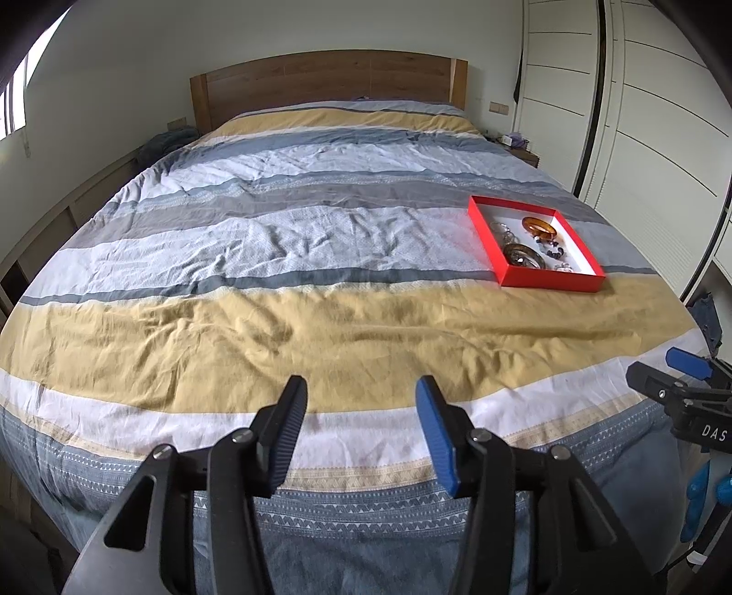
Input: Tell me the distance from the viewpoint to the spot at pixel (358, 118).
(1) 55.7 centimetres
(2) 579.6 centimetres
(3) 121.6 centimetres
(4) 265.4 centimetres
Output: 3
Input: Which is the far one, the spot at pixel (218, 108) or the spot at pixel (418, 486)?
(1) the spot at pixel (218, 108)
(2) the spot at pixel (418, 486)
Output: 1
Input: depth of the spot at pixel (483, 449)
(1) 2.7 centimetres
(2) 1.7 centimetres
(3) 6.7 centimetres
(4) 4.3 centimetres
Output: 3
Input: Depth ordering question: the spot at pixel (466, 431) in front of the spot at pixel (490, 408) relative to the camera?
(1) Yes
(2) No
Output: 1
